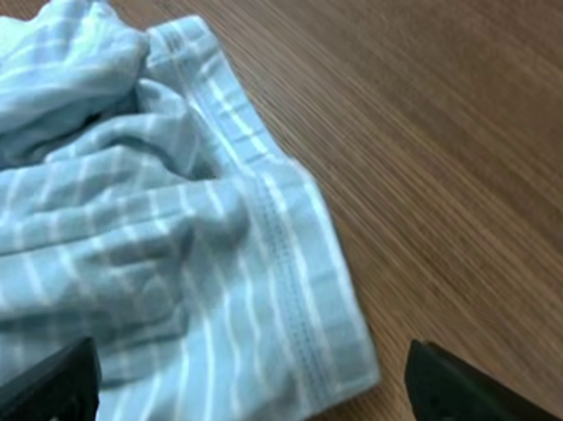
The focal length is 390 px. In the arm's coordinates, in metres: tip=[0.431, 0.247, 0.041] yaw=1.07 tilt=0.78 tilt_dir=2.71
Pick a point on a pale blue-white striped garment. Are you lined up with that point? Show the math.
Pale blue-white striped garment: at (103, 212)
Going straight down, the gripper lands at: (267, 359)
Offset right in the picture ~ -0.052 m
Offset up in the picture ~ 0.042 m
Picture right, in the arm's axes = (cos(yaw), sin(yaw)) = (cos(1.07), sin(1.07)) = (0.480, 0.877)
Picture up, in the arm's axes = (-sin(yaw), cos(yaw)) = (-0.877, 0.480)
Move = offset right * picture right + offset up * picture up = -0.052 * (0.480, 0.877) + 0.042 * (-0.877, 0.480) = (-0.062, -0.025) m
Goal = tip + move = (0.431, 0.247) + (-0.062, -0.025) = (0.369, 0.222) m
Distance to move = sqrt((-0.062)**2 + (-0.025)**2) = 0.067 m
Lined up (within 0.02 m)? 0.067 >= 0.02, so no
